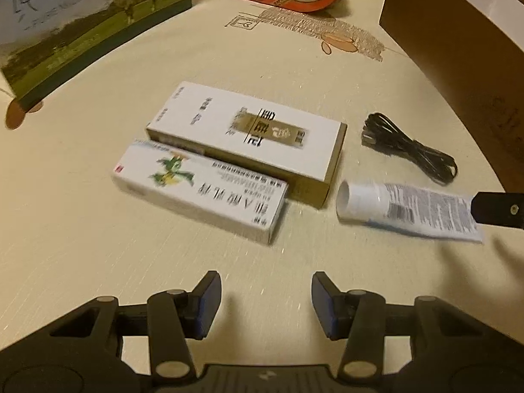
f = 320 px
> If this picture were projected onto a translucent screen, which side would the white tube be on for someone watching from behind it: left or right?
[A] left [B] right
A
> Which side of the white tube would you tap to send it toward the middle of the picture, left or right?
[A] left [B] right
B
